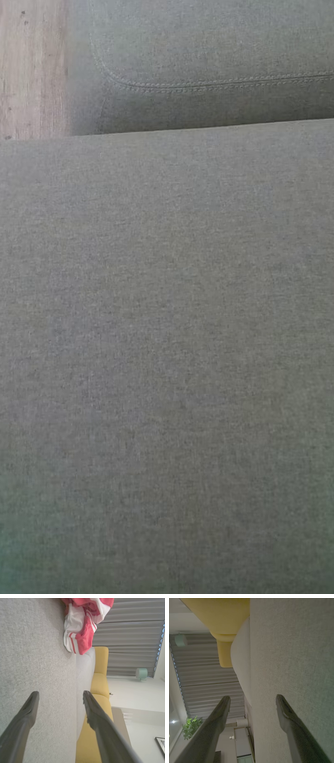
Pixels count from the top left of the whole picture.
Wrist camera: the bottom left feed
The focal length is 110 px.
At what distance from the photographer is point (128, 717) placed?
2.092m

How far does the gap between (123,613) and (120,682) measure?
74.43 inches

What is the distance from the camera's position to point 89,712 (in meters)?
0.087

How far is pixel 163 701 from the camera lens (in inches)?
94.33

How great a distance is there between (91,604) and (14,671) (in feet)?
0.617

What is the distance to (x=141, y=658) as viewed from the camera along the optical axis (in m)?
3.702

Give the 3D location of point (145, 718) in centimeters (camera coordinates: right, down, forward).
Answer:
(105.7, 65.8, 209.6)

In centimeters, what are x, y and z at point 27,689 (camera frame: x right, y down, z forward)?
(-6.4, 1.1, 12.2)

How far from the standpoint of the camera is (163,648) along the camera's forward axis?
3.504 m

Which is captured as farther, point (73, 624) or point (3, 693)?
point (73, 624)

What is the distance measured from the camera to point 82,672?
34.38 inches

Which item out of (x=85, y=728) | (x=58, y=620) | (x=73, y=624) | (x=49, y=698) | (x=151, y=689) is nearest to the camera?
(x=49, y=698)

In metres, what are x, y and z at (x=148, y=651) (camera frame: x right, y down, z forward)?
(1.884, -0.821, 3.619)

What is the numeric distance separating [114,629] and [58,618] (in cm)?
369.4

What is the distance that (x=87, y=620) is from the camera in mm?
220

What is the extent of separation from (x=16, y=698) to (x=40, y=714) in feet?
0.181

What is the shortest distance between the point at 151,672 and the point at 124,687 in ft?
4.583

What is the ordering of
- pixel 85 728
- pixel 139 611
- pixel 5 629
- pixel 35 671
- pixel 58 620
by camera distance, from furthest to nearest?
pixel 139 611 > pixel 85 728 > pixel 58 620 > pixel 35 671 > pixel 5 629

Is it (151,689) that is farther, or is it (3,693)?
(151,689)

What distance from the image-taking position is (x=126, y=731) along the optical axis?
1.544 meters

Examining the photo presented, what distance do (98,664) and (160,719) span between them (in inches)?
64.54

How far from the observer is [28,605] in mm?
117

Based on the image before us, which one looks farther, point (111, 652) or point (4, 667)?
point (111, 652)
